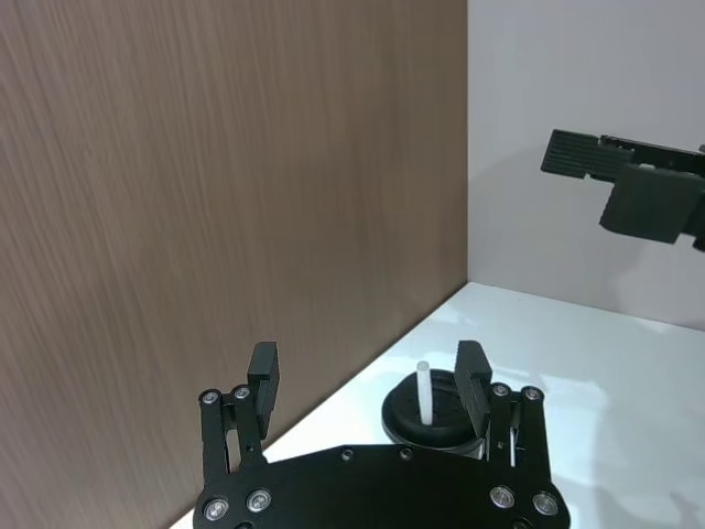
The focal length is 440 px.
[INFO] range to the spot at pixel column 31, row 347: 27.4 cm
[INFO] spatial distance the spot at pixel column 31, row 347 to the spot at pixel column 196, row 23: 25.6 cm
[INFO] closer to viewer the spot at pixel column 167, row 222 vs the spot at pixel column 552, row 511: the spot at pixel column 552, row 511
